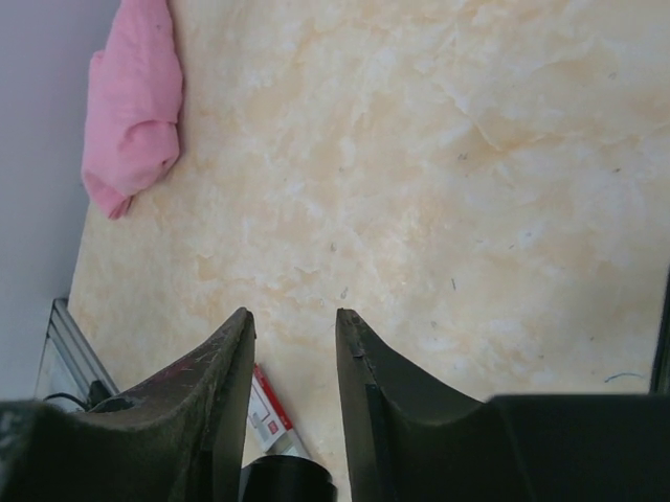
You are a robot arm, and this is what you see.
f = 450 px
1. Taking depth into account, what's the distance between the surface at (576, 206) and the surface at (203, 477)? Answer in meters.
Roughly 0.246 meters.
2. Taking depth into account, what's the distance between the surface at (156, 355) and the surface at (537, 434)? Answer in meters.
Roughly 0.567 meters.
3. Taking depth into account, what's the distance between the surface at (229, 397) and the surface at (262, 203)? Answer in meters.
Roughly 0.329 meters.
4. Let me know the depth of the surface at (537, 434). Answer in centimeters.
Roughly 3.7 centimeters.
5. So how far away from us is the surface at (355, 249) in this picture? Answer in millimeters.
Roughly 353 millimeters.
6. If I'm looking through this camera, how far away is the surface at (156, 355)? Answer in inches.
Roughly 21.3 inches.
